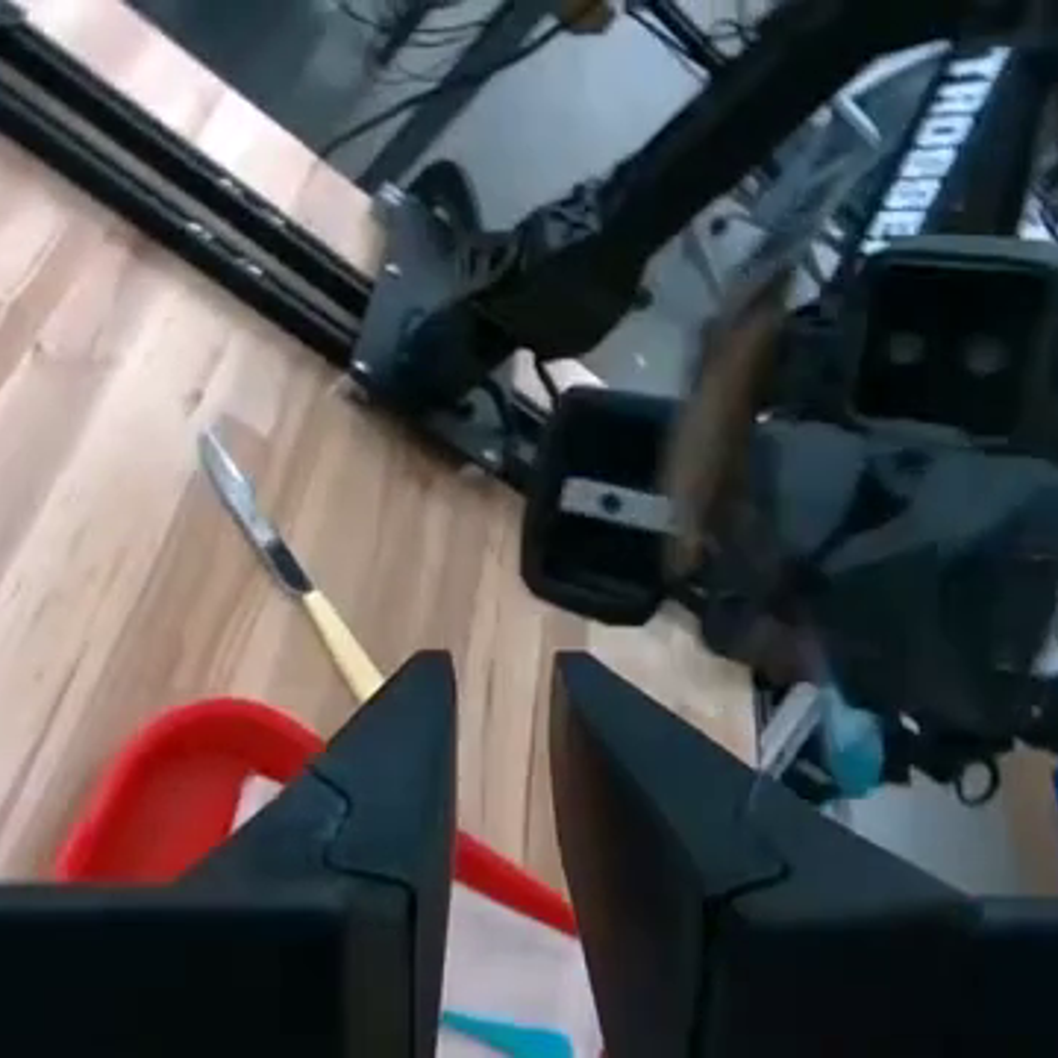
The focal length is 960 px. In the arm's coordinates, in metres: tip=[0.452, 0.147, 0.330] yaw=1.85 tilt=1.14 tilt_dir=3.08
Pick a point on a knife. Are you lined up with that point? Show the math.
Knife: pixel (277, 545)
Spot straight below the gripper: left of the picture
Offset right in the picture ≈ 0.105 m
Offset up in the picture ≈ 0.272 m
Picture right, in the arm's axes = (cos(yaw), sin(yaw)) = (cos(1.85), sin(1.85)) = (-0.276, 0.961)
Picture up, in the arm's axes = (-sin(yaw), cos(yaw)) = (-0.961, -0.276)
Move = offset right × picture right + offset up × picture up = 0.105 × (-0.276, 0.961) + 0.272 × (-0.961, -0.276) = (-0.290, 0.026) m
Goal = tip + move = (0.452, 0.147) + (-0.290, 0.026) = (0.162, 0.173) m
Distance to move = √((-0.290)² + 0.026²) = 0.291 m
Lined up (within 0.02 m)? 0.291 ≥ 0.02, so no
